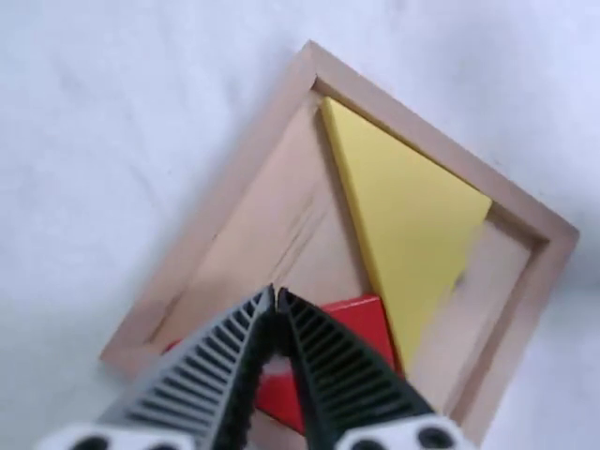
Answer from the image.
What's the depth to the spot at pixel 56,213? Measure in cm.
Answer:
Its depth is about 13.3 cm.
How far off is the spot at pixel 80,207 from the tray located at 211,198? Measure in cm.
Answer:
The distance is about 4.0 cm.
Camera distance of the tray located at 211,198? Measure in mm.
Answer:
Looks like 140 mm.
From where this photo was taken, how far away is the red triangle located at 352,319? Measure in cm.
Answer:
The depth is 14.2 cm.
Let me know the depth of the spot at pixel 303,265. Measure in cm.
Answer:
Close to 14.3 cm.
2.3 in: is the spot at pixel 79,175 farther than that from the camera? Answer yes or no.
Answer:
Yes.
